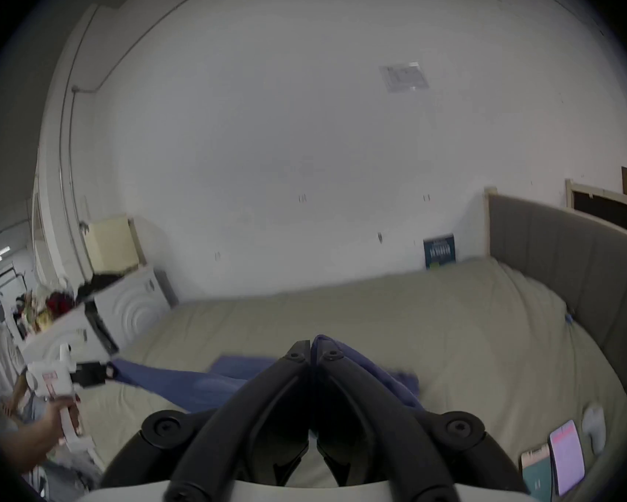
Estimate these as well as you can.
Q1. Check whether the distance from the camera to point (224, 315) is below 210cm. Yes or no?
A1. Yes.

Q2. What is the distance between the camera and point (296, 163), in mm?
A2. 993mm.

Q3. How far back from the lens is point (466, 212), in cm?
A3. 88.7cm.

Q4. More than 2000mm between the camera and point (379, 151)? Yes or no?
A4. No.

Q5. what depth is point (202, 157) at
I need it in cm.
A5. 107.0cm.

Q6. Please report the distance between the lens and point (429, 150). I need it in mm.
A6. 844mm.

